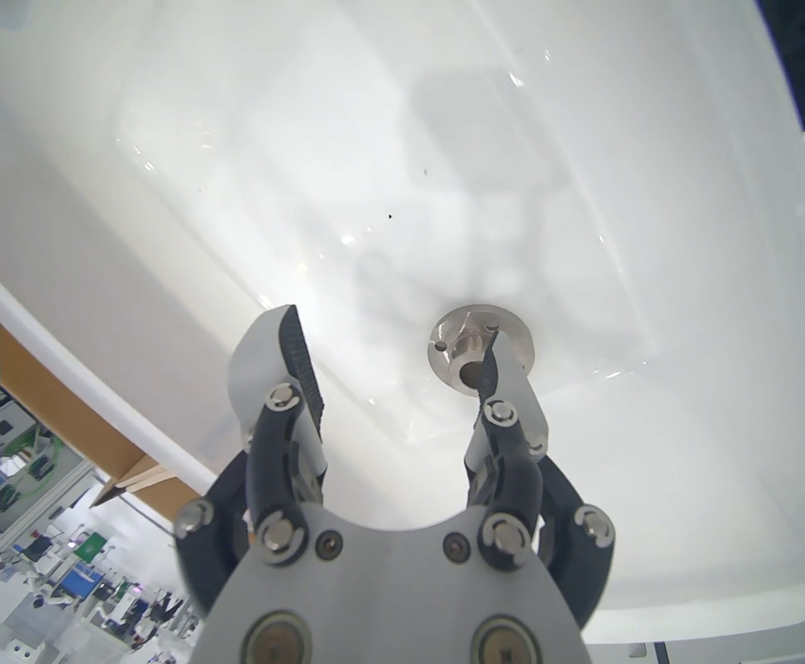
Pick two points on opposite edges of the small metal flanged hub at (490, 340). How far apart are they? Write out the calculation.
Actual size: about 5.3 cm
Opposite edges: (431, 368), (526, 325)
Apparent size = sqrt((526 - 431)^2 + (368 - 325)^2) = 104 px
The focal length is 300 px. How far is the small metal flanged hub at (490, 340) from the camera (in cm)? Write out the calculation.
Depth = focal length * actual size / apparent size = 300 * 5.3 / 104 = 15.3 cm
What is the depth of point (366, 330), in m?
0.182
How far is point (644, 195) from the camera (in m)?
0.110
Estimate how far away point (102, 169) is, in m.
0.171
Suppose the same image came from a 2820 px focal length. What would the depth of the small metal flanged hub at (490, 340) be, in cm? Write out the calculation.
Depth = focal length * actual size / apparent size = 2820 * 5.3 / 104 = 143.7 cm
